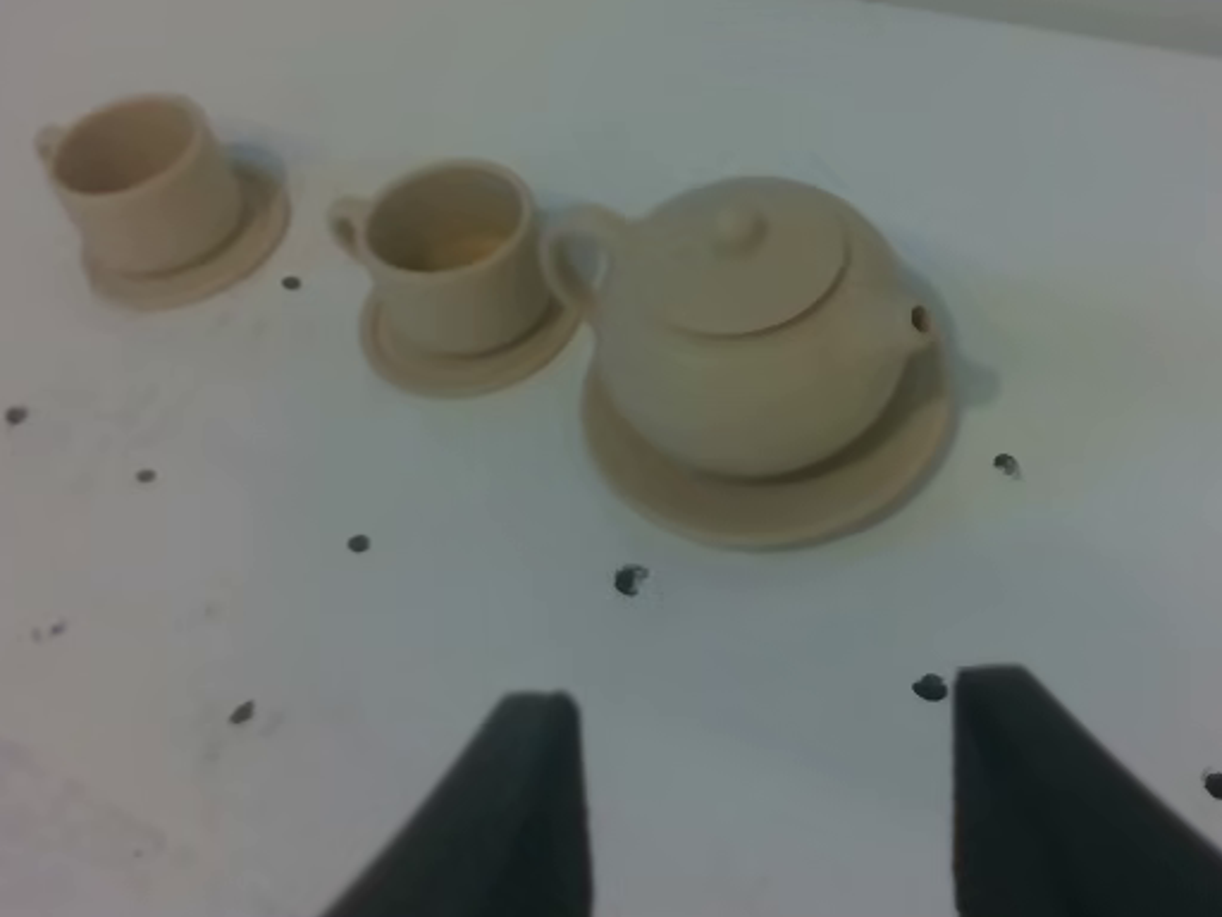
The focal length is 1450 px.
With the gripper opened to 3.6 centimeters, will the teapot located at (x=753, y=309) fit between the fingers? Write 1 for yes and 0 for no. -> 0
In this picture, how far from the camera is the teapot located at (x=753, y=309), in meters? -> 0.36
